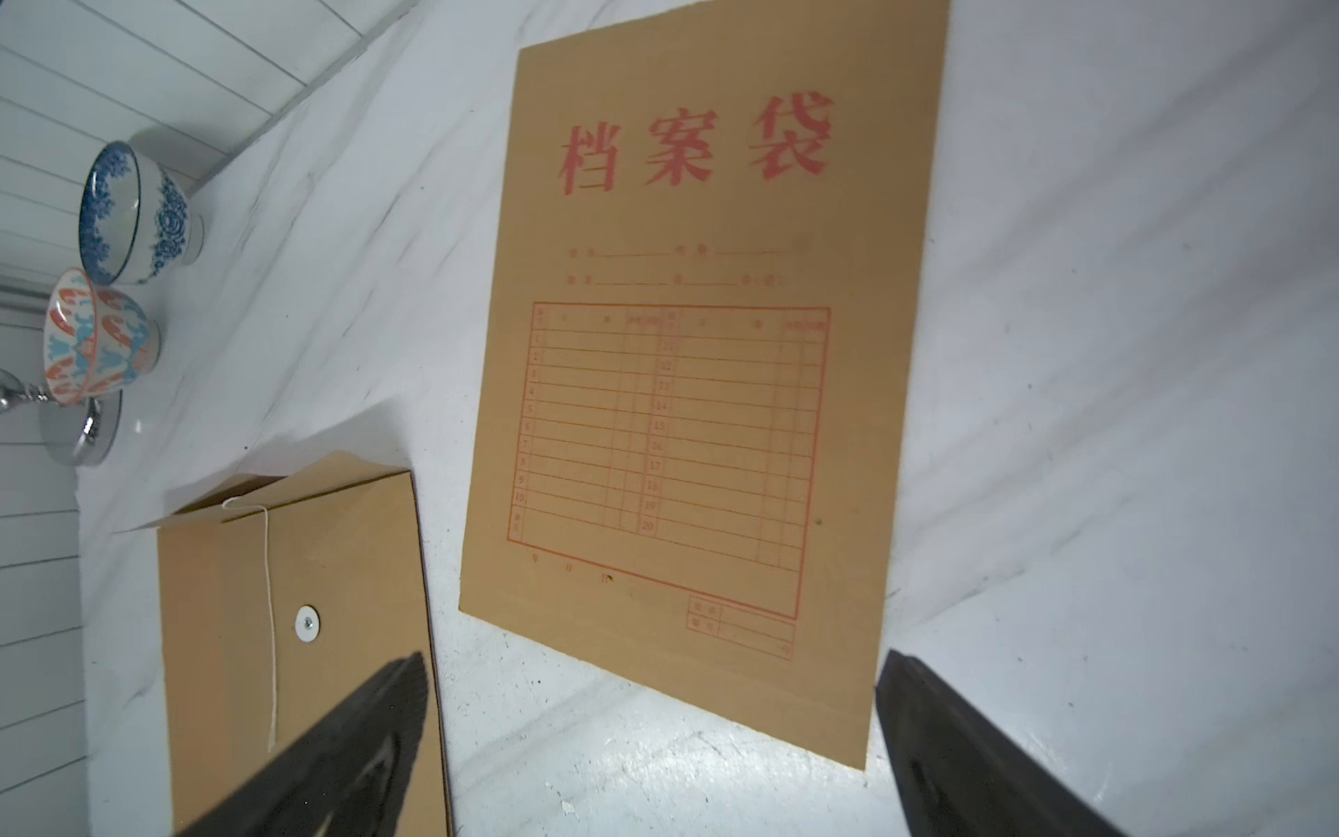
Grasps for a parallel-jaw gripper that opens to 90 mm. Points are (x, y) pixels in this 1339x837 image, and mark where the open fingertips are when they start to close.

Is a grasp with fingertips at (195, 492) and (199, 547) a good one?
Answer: No

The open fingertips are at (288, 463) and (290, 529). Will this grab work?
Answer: Yes

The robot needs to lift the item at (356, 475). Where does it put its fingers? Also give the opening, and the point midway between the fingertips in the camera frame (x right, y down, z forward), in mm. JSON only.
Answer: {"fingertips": [[269, 449], [282, 527]], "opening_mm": 61, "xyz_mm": [-300, 52, 375]}

